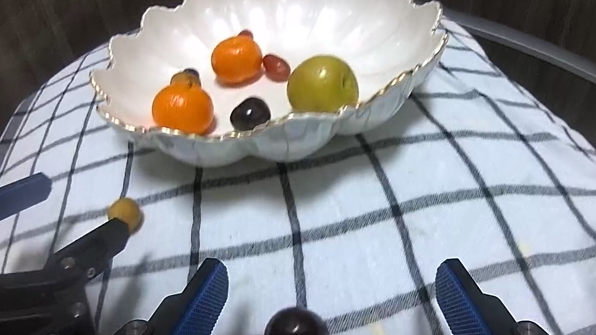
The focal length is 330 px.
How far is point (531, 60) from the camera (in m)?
0.496
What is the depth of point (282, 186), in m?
0.208
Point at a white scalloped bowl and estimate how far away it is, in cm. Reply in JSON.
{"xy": [301, 14], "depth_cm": 33.2}
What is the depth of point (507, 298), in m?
0.147
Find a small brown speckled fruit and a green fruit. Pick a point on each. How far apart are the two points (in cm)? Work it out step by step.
Small brown speckled fruit: pixel (123, 209), depth ≈ 17.7 cm
Green fruit: pixel (322, 83), depth ≈ 20.1 cm
Gap across the image ≈ 14.8 cm
Depth gap = 20.1 - 17.7 = 2.4 cm
Total distance = √(gap across the image² + depth gap²) = √(14.8² + 2.4²) = 15.0 cm
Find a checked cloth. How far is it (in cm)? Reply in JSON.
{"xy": [476, 175], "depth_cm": 20.3}
